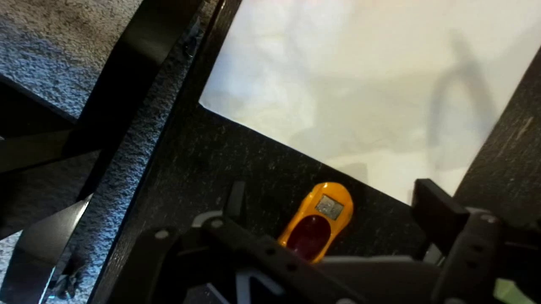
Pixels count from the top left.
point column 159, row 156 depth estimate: 192 mm
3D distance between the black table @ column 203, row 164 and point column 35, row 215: 323 mm
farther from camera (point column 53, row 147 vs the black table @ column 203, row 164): point column 53, row 147
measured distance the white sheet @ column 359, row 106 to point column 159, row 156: 126 mm
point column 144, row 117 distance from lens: 566 mm
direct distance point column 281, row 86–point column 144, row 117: 452 mm
